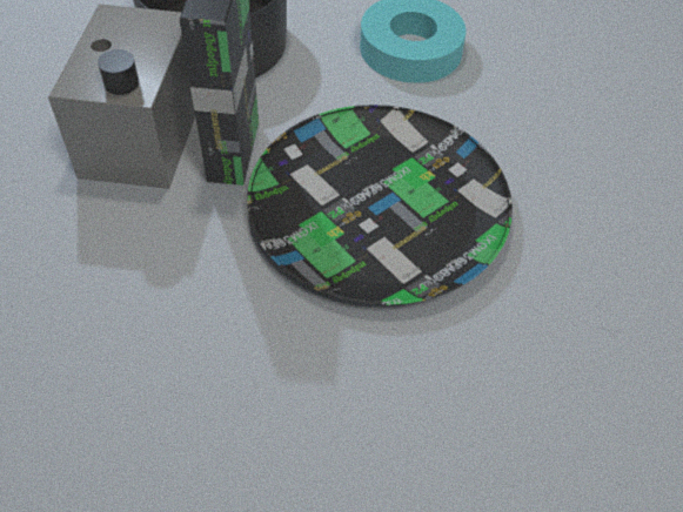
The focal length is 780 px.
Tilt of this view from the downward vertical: 37 deg
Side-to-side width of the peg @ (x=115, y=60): 2 centimetres
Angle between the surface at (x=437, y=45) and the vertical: 90 deg
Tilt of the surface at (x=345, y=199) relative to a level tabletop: 0 deg
